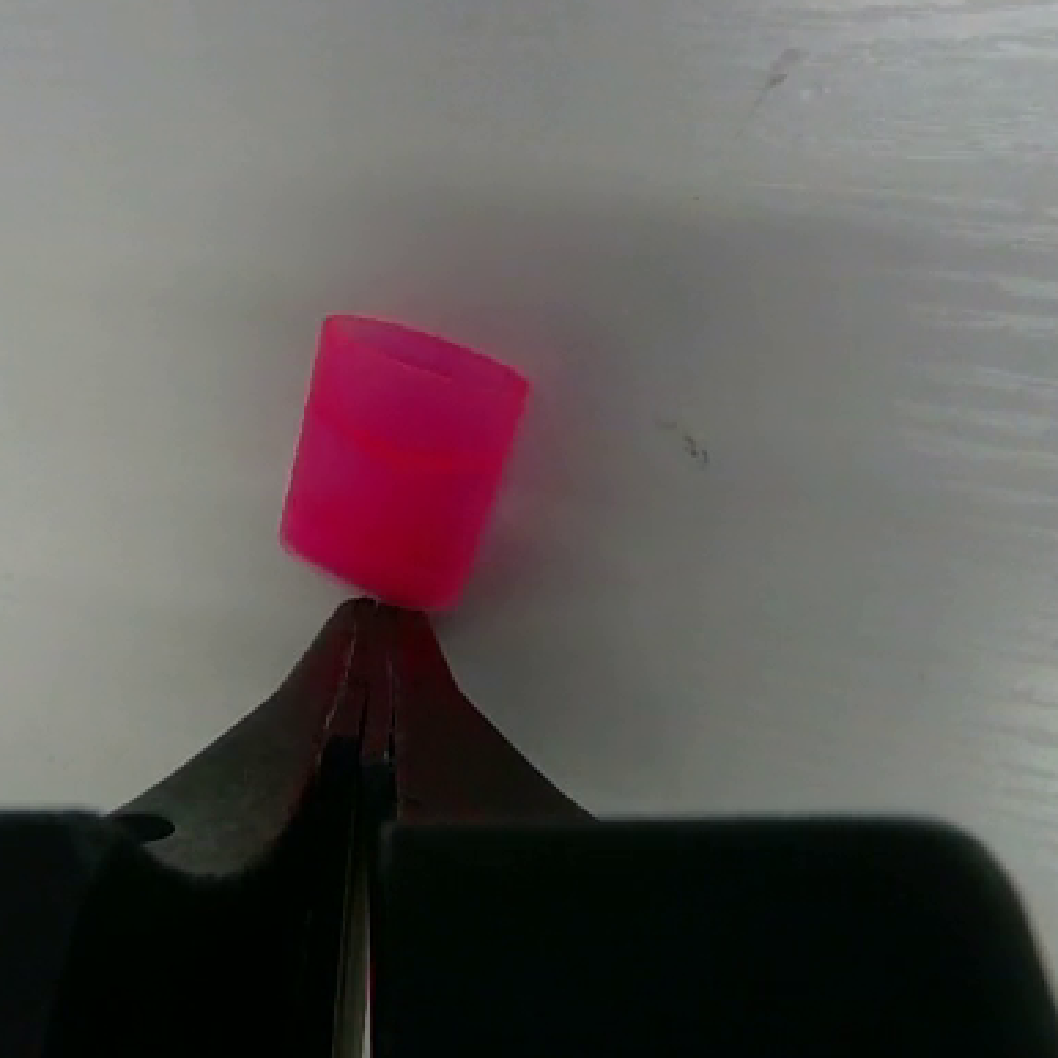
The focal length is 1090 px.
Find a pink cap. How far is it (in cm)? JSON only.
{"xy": [409, 412], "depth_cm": 12.7}
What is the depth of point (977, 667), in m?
0.124
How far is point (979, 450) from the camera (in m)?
0.118
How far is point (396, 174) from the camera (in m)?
0.131
